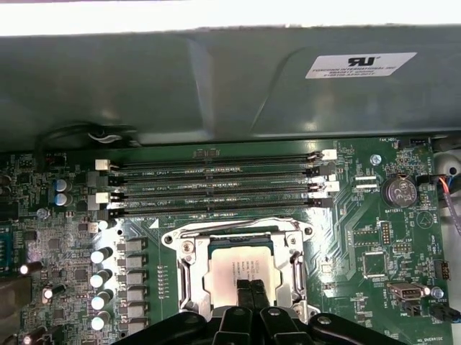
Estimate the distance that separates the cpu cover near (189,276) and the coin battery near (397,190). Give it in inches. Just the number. 6.0
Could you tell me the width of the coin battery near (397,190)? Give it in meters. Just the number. 0.023
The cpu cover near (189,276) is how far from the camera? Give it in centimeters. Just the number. 18.3
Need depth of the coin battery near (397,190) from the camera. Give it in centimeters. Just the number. 19.3
